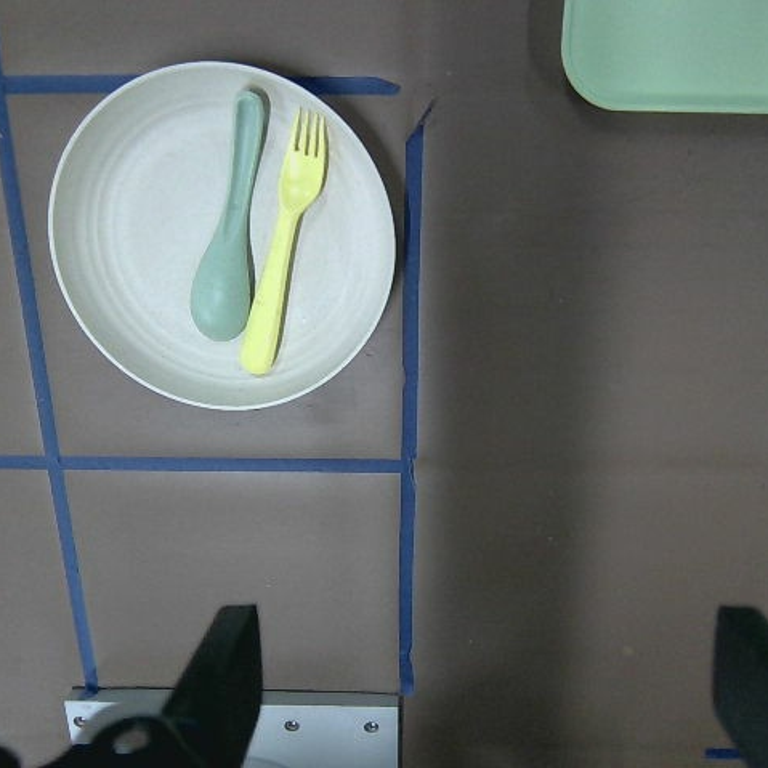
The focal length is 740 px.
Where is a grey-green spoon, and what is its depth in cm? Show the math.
Pixel: (225, 239)
Opposite edges: (215, 340), (250, 90)
Size in the image = √((250 − 215)² + (340 − 90)²) = 252 px
Real size ≈ 15.4 cm
Depth = focal length × real size ÷ size in the image = 740 × 15.4 ÷ 252 = 45.2 cm
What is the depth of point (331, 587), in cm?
53.7
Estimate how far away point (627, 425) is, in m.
0.495
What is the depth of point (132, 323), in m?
0.478
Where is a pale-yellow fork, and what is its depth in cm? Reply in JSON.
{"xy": [284, 239], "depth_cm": 44.7}
